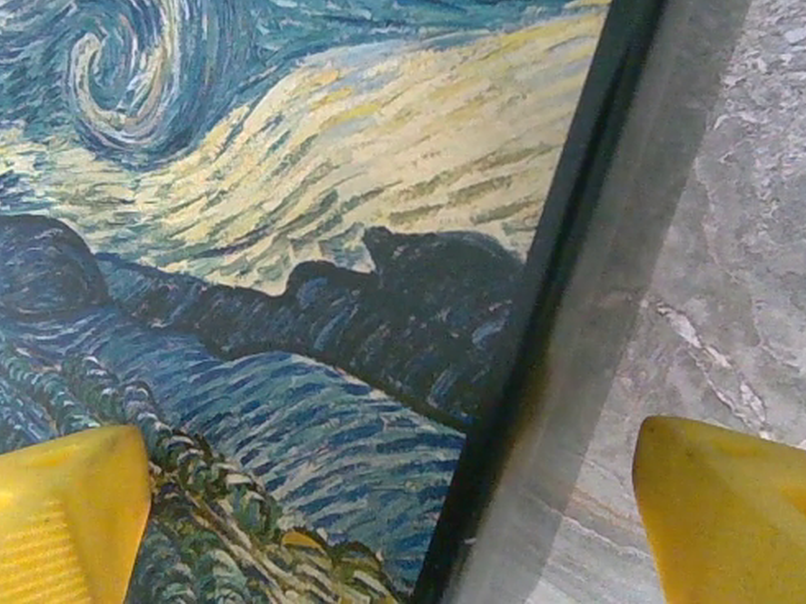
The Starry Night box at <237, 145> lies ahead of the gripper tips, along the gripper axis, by 1.1 cm.
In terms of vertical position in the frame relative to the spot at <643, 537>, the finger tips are further up.
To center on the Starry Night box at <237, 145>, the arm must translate left.
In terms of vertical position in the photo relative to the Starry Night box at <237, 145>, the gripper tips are further down.
